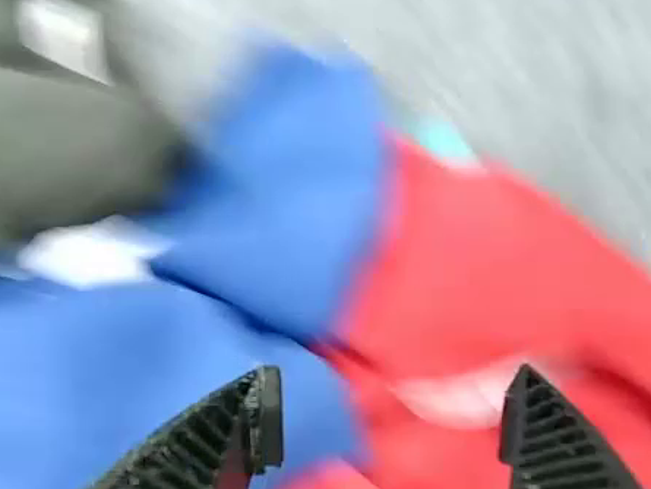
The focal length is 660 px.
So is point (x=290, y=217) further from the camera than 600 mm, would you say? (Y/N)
N
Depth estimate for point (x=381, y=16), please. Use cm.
Roughly 26.5 cm from the viewpoint.
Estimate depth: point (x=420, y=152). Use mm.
Depth: 257 mm.
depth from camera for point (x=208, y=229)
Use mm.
242 mm from the camera.
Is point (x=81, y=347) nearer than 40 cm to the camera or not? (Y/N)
Y
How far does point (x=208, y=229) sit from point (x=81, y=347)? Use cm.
Somewhere around 6.1 cm.
